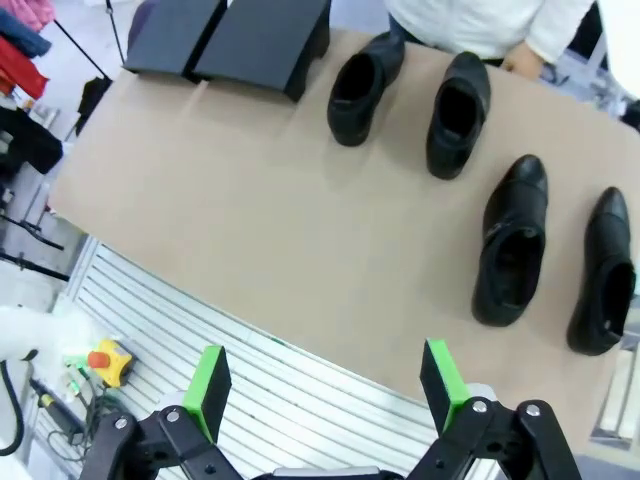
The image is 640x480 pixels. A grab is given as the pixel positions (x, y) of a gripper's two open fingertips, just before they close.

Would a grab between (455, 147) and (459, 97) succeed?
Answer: No

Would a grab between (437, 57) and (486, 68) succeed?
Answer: No

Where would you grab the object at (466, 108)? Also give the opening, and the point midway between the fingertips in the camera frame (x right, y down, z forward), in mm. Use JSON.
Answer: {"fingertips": [[436, 81], [492, 100]], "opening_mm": 85, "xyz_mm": [208, -220, 458]}

